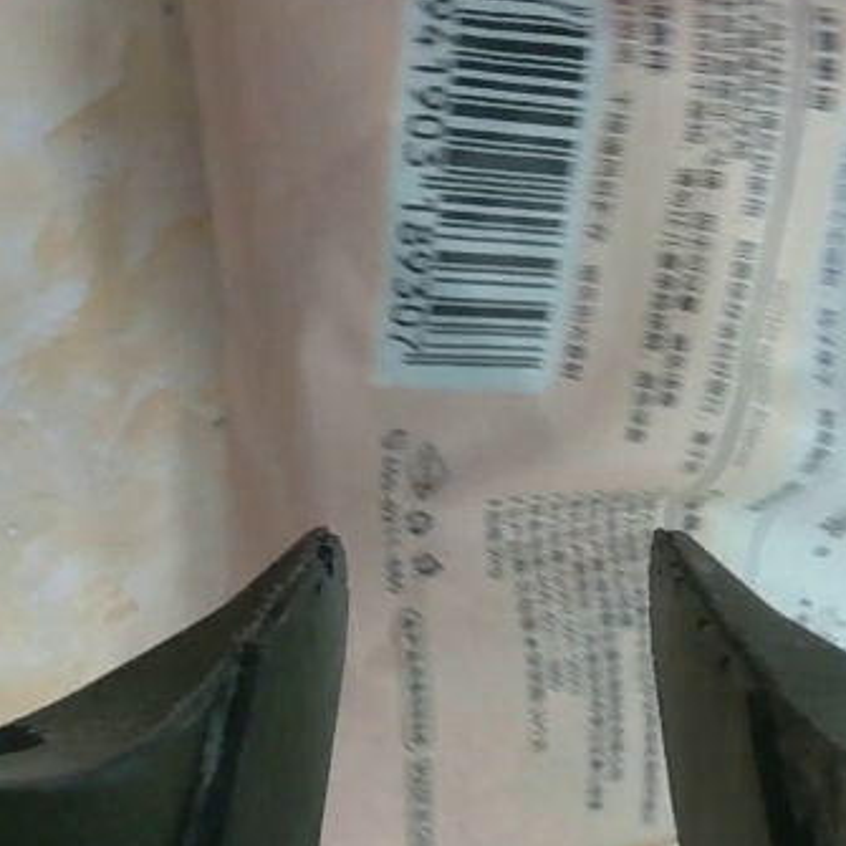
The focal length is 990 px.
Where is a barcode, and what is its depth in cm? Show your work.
Pixel: (501, 56)
Edges: (399, 155), (583, 169)
Size in the image = sqrt((583 - 399)^2 + (169 - 155)^2) = 185 px
Real size: about 2.8 cm
Depth = focal length * real size / size in the image = 990 * 2.8 / 185 = 15.0 cm
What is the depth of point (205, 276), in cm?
20.3
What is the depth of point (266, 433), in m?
0.174
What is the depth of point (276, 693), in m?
0.107
